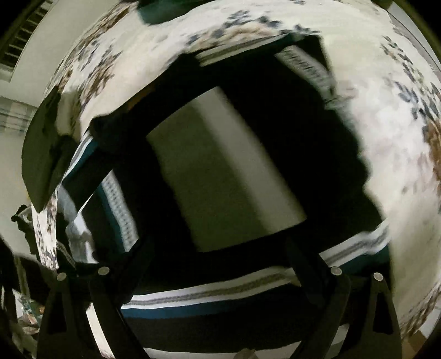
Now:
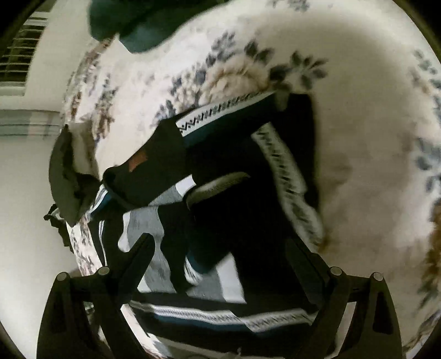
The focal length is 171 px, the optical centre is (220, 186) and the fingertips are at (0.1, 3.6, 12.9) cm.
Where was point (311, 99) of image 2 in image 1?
[319, 40]
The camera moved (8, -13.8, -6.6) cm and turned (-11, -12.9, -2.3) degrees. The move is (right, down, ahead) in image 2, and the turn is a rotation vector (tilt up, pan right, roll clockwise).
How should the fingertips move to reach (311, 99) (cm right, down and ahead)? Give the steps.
In image 1: (319, 40)
Lens distortion: too large to triangulate
Estimated depth ≈ 14.4 cm
Right of the camera ≈ 9.7 cm
Down from the camera ≈ -9.3 cm
Offset = (right, down, depth) - fingertips = (9.7, -9.3, 14.4) - (0.1, 3.6, 12.9) = (9.6, -12.9, 1.5) cm
Would the fingertips close on that exact spot? no
